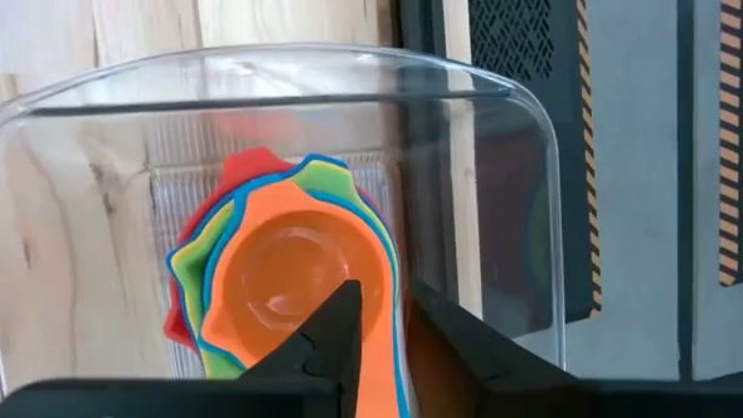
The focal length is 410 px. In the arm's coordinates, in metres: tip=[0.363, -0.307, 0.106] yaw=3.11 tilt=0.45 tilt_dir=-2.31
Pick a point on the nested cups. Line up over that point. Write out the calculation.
Nested cups: pixel (277, 283)
Going straight down, the gripper lands at: (346, 278)
Gap right in the image ≈ -0.023 m
Gap up in the image ≈ -0.002 m
Image right, in the arm's axes = (cos(yaw), sin(yaw)) = (cos(3.11), sin(3.11)) = (-1.000, 0.032)
Image up, in the arm's axes = (-sin(yaw), cos(yaw)) = (-0.032, -1.000)
Move = gap right * image right + gap up * image up = -0.023 * (-1.000, 0.032) + (-0.002) * (-0.032, -1.000) = (0.023, 0.001) m
Goal = tip + move = (0.363, -0.307) + (0.023, 0.001) = (0.386, -0.306) m
Distance to move = sqrt(0.023^2 + 0.001^2) = 0.023 m
Lined up before moving (within 0.02 m)? 0.023 >= 0.02, so no
